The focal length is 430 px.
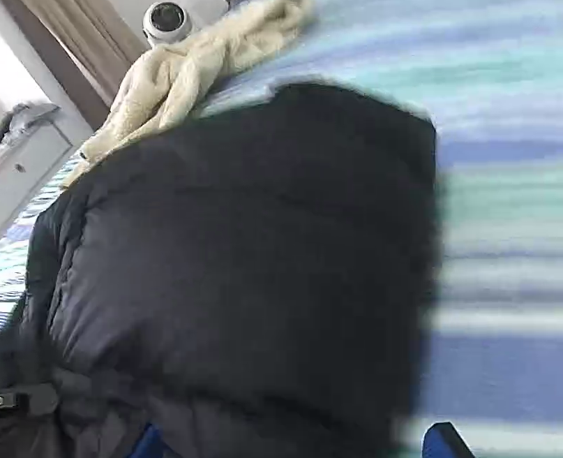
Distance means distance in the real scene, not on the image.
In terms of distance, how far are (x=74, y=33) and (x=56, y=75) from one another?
0.234 meters

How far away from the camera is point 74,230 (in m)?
0.253

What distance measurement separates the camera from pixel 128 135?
2.158ft

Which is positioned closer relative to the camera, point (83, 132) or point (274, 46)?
point (274, 46)

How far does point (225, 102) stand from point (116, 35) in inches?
70.50

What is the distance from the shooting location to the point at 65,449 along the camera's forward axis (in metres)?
0.180

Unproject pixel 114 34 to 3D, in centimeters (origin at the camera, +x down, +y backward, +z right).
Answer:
(-107.1, -199.2, -87.3)

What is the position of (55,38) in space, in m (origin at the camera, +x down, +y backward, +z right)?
(-0.977, -1.729, -1.081)

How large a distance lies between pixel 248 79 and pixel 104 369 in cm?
59.1

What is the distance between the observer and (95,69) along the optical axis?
1.891 m

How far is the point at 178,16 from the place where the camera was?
5.978 ft

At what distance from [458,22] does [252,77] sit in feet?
1.117

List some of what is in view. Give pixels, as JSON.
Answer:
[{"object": "black puffer jacket", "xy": [242, 274]}]

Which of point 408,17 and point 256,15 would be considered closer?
point 408,17

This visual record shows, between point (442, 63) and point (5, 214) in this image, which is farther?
point (5, 214)

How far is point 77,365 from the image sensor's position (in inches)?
8.33

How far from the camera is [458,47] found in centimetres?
47.3

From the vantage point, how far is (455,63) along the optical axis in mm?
439
